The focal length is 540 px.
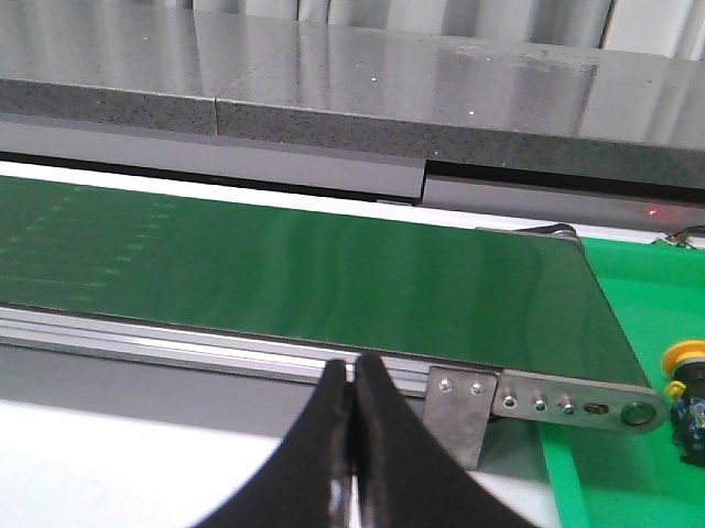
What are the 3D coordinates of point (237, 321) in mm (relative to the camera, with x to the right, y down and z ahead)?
(-60, 38, 290)

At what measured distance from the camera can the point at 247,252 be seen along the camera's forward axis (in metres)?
0.351

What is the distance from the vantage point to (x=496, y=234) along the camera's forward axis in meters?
0.397

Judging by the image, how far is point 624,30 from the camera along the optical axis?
1022mm

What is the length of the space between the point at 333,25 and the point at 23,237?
2.663ft

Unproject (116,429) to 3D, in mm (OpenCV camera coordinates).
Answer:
(-133, 102, 313)

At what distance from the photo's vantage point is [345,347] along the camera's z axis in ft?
0.923

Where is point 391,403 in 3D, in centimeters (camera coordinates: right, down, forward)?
(0.7, 2.6, 9.2)

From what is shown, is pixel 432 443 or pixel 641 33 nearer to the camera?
pixel 432 443

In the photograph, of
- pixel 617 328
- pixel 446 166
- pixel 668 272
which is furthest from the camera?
pixel 446 166

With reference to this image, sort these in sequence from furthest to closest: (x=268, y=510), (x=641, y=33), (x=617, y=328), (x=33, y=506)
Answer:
(x=641, y=33) > (x=617, y=328) > (x=33, y=506) > (x=268, y=510)

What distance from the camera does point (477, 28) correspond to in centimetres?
104.3

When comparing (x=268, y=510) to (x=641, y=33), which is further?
(x=641, y=33)

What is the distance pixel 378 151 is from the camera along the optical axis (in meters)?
0.558

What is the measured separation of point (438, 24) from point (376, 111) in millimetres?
584

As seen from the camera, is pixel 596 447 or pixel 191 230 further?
pixel 191 230

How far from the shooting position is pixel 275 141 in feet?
1.847

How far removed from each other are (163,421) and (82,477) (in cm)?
5.0

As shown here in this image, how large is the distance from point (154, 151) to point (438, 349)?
436 millimetres

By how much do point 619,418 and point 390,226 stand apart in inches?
7.54

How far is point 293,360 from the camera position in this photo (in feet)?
0.931

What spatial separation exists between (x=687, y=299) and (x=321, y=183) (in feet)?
1.195

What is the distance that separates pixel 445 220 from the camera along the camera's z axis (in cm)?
56.9
